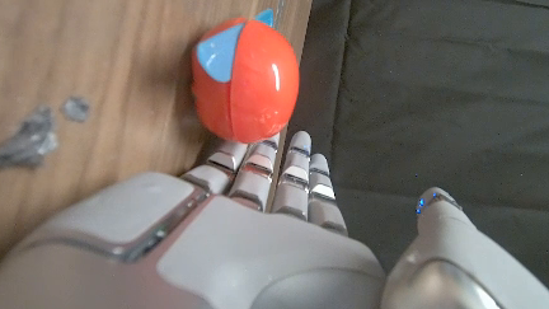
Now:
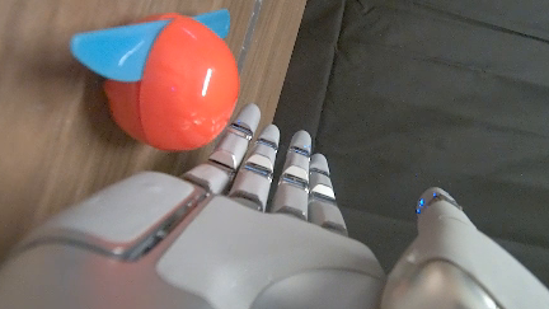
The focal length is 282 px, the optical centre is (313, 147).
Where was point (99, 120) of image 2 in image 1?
[183, 121]
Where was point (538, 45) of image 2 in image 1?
[547, 13]
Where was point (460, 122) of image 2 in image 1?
[474, 98]
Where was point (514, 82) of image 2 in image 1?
[525, 53]
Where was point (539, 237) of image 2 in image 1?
out of view
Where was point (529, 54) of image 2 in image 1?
[539, 23]
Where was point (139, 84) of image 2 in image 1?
[229, 84]
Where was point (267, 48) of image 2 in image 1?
hidden
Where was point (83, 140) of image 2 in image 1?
[174, 140]
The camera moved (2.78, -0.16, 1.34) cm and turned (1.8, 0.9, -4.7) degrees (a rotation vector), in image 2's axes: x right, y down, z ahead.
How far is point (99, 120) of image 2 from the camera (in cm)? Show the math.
Match in image 1: (183, 121)
Lens distortion: small
Without the rotation = (183, 121) rotated by (-1.8, -0.9, 4.7) degrees = (180, 119)
Shift in x = 180 − 99 = 81 px
Pixels from centre = 180 − 313 = -133 px
Depth = (focal length × move right − pixels from centre × move ahead) ÷ shift = (282 × 2.78 − (-133) × 1.34) ÷ 81 = (783.96 − (-178.22)) ÷ 81 = 962.18 ÷ 81 = 11.9 cm
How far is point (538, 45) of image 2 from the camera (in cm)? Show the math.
Match in image 1: (547, 13)
Lens distortion: small, but non-square pixels can throw off triangulation
Depth ≈ 55.9 cm
